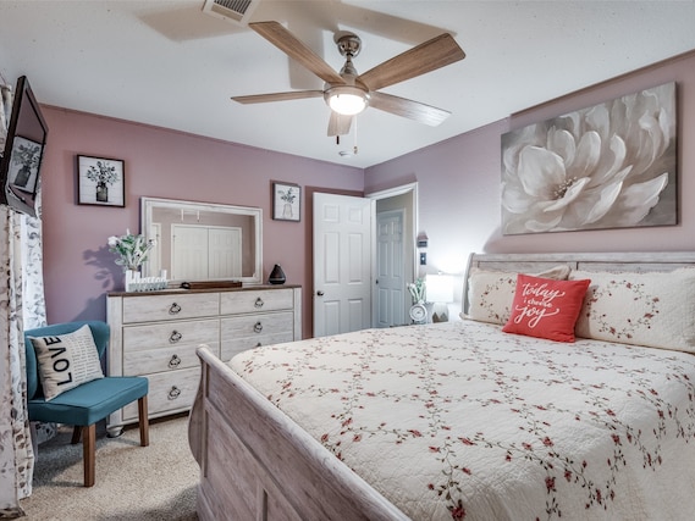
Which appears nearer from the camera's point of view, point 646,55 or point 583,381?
point 583,381

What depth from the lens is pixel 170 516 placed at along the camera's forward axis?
1826 mm

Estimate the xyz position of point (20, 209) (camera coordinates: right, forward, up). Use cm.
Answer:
(-144, 161, 23)

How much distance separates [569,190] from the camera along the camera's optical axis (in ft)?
8.68

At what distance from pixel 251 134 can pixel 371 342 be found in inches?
96.6

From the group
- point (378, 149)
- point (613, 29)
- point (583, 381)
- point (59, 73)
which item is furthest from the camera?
point (378, 149)

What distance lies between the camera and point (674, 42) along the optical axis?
2.00 m

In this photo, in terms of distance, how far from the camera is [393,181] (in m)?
4.26

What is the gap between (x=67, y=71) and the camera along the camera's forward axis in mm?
2327

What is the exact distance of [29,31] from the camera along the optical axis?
1935mm

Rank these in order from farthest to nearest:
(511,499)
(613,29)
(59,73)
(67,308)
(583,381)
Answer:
(67,308), (59,73), (613,29), (583,381), (511,499)

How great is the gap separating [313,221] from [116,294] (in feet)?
6.89

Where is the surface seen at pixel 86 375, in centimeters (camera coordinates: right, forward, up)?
(-170, 237, -75)

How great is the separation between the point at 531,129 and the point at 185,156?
10.0 feet

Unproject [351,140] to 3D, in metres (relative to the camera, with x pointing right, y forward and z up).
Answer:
(0.04, 3.64, 1.20)

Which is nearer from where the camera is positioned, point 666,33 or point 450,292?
point 666,33

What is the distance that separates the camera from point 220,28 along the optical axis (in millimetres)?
1916

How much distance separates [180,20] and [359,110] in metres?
1.01

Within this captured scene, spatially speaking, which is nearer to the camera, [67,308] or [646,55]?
[646,55]

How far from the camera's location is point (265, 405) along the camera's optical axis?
1.18 metres

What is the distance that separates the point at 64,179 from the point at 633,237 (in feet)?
13.8

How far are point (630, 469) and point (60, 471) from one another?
2895mm

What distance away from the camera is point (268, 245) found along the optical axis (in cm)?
393
